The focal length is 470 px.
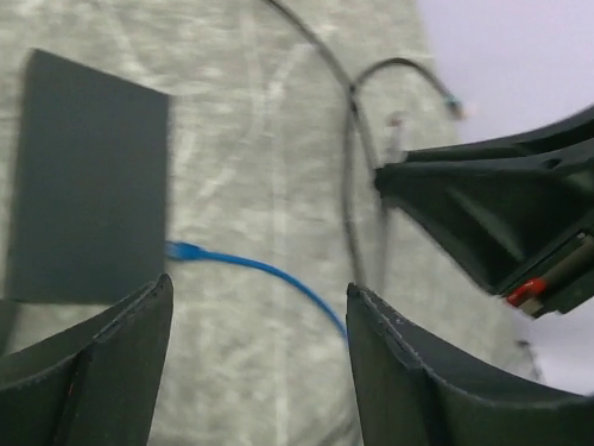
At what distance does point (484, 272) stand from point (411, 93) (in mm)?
493

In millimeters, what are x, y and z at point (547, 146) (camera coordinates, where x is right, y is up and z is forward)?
(112, 34, 213)

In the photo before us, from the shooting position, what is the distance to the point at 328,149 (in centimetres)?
50.9

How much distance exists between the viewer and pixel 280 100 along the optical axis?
1.553ft

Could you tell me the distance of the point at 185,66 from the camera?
0.399 m

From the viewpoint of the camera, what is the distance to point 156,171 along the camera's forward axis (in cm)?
33.1

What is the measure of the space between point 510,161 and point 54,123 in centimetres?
26.1

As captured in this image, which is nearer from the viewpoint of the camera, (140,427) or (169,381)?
(140,427)

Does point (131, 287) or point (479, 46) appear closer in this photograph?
point (131, 287)

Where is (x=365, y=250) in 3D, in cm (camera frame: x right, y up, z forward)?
(7.5, -3.0, 51.7)

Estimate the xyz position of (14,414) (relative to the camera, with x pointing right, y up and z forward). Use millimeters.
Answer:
(-38, -25, 59)

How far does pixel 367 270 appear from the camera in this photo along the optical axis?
513mm

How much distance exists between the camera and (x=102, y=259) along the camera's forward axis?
0.953 feet

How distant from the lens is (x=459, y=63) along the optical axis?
740 mm

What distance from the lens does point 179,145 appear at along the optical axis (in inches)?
14.89

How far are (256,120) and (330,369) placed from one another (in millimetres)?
247

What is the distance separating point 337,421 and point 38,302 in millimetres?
290

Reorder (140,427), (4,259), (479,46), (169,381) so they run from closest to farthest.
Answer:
(140,427)
(4,259)
(169,381)
(479,46)

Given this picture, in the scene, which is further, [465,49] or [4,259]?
[465,49]

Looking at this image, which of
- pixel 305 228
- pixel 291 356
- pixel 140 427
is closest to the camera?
pixel 140 427

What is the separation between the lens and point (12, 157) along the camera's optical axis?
0.944 ft

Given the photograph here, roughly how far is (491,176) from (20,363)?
0.187 meters
